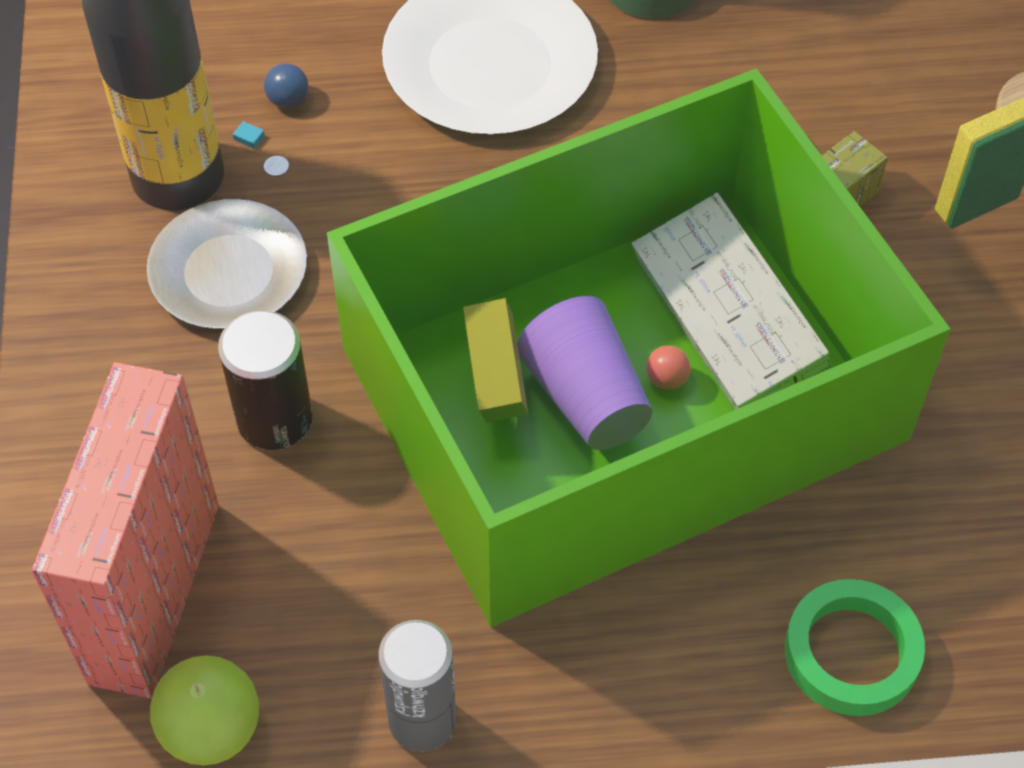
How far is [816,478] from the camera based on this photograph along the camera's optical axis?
1.553 metres

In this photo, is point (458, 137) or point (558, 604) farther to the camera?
point (458, 137)

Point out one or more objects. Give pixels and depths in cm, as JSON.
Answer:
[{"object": "ball", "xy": [286, 85], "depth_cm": 174.4}, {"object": "box", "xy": [129, 531], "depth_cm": 131.4}]

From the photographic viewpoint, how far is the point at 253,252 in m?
1.681

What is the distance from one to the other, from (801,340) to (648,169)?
7.95 inches

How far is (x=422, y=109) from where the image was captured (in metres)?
1.751

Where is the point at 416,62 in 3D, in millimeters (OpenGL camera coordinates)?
(-93, 314, -1798)

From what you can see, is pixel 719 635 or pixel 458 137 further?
pixel 458 137

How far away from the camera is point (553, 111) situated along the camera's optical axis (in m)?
1.750

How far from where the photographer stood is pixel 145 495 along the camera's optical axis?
1336mm

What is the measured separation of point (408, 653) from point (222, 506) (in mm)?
289

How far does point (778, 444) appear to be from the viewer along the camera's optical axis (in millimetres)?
1461

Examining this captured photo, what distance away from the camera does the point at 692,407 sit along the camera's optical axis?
1.594 m

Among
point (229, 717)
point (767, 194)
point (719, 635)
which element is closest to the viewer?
point (229, 717)

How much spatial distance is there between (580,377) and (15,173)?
1.960 feet

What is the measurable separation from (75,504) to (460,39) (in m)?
0.711

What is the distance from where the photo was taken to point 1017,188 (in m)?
1.605

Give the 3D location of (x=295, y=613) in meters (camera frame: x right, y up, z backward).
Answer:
(-0.175, -0.186, -1.492)
